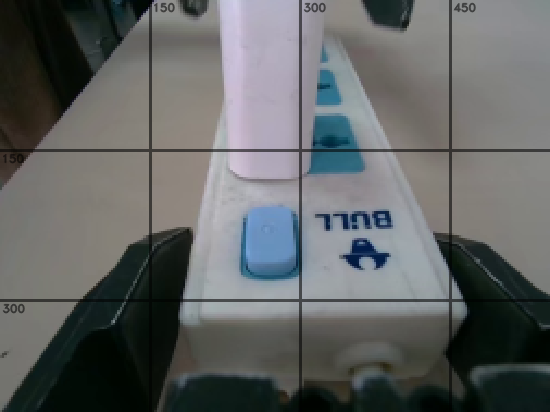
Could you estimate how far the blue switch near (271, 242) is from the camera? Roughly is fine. 7 cm
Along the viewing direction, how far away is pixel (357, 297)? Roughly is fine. 7 cm
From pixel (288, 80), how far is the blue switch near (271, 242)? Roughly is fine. 4 cm
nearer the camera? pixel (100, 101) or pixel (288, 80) Pixel (288, 80)
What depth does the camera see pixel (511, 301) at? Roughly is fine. 6 cm
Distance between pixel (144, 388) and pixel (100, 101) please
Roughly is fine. 20 cm
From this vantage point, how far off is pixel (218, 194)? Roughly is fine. 9 cm
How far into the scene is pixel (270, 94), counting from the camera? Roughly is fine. 8 cm
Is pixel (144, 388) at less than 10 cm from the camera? Yep
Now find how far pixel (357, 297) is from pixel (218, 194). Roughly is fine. 4 cm
